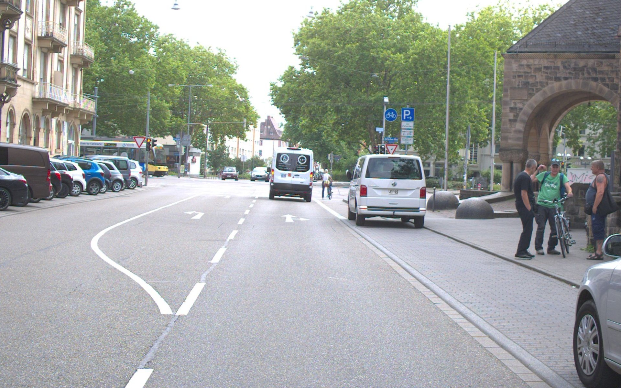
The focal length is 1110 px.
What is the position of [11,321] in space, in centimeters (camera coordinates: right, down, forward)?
(-275, 121, 1027)

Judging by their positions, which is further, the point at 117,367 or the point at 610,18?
the point at 610,18

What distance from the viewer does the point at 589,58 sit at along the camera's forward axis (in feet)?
156

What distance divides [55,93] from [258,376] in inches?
2246

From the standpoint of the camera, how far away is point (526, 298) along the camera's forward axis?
1331 cm

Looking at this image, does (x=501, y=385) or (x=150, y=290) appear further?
(x=150, y=290)

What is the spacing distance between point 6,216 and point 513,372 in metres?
21.7

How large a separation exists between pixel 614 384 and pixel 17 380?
4.01 metres

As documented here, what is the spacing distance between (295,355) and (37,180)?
2644 cm

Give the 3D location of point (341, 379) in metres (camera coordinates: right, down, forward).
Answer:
(0.23, 1.35, 7.97)

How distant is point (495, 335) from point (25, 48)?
171 feet

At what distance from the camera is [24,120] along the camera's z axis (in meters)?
58.8

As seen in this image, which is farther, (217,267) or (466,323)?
(217,267)

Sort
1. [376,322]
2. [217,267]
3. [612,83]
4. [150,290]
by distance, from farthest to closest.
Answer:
1. [612,83]
2. [217,267]
3. [150,290]
4. [376,322]

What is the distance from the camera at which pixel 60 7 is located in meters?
66.7

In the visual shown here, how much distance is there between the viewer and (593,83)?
155 feet

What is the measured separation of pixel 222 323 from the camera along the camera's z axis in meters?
10.5

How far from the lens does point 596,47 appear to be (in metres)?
47.5

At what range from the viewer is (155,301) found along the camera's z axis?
12.1m

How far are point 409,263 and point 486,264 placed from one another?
1.46 meters

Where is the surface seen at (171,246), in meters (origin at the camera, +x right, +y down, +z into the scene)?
(-2.47, 1.01, 19.92)

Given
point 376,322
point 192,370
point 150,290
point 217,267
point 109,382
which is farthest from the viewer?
point 217,267

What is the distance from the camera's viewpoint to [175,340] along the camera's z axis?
9450mm
